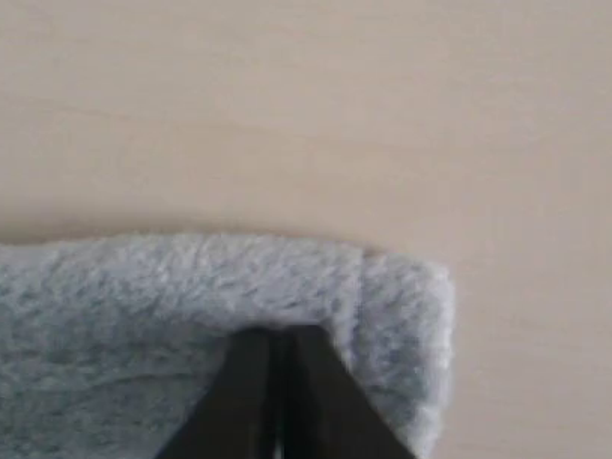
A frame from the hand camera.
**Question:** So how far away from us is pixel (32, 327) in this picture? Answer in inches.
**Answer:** around 4.5in

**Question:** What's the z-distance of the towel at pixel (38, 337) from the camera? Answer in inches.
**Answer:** around 4.5in

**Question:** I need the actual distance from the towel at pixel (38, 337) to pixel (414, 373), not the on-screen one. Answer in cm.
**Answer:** around 6.0cm

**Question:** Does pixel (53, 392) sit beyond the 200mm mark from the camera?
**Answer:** no

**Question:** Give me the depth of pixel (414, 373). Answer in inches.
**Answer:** around 4.9in

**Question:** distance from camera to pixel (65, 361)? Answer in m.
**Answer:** around 0.116m

